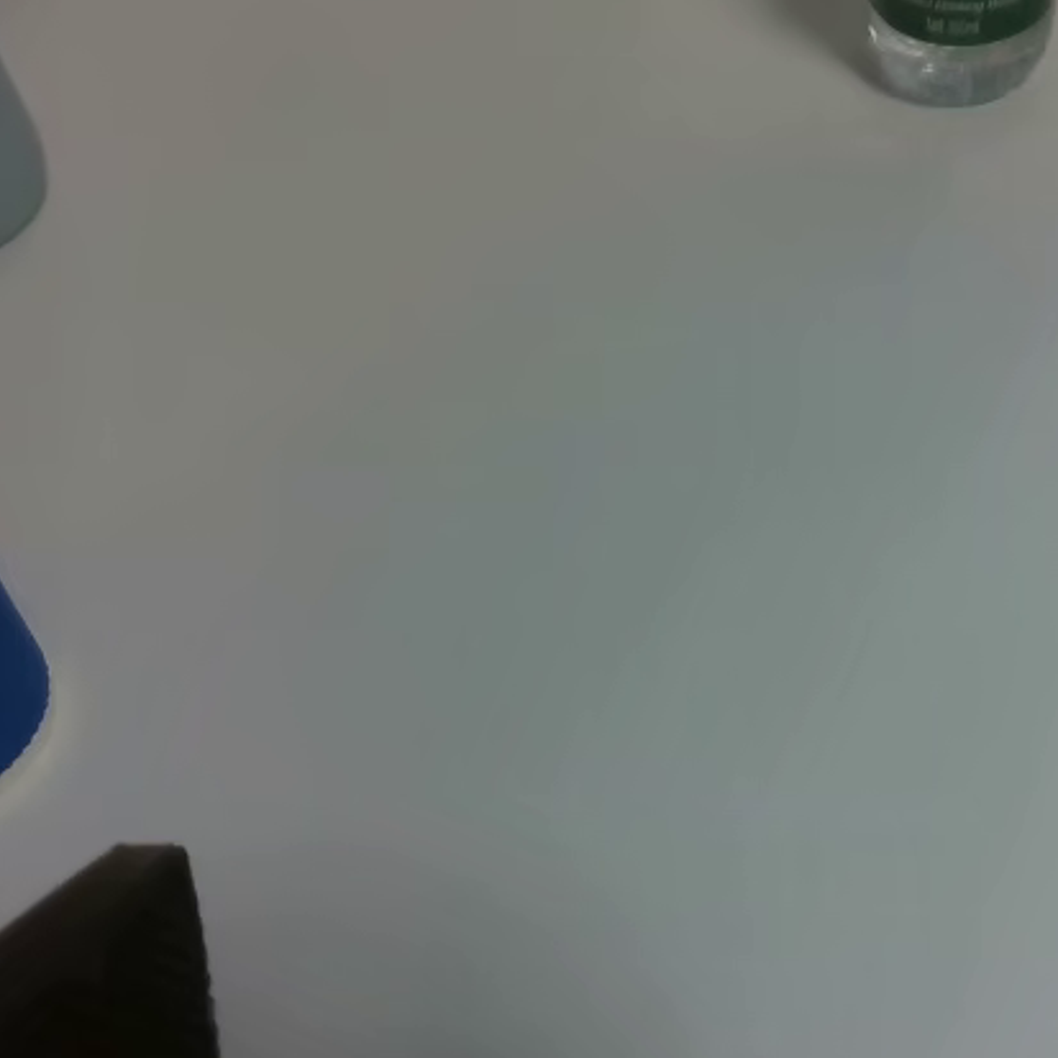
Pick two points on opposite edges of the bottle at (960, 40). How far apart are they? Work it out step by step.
Real size: about 5.7 cm
Edges: (872, 40), (1046, 40)
Size in the image = 1046 - 872 = 174 px
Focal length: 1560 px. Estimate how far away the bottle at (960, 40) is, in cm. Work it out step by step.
Distance from the camera = focal length * real size / size in the image = 1560 * 5.7 / 174 = 51.1 cm
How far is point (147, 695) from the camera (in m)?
0.38
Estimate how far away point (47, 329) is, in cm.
45.9
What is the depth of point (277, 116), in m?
0.52
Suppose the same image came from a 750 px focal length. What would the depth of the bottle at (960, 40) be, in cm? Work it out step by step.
Distance from the camera = focal length * real size / size in the image = 750 * 5.7 / 174 = 24.6 cm
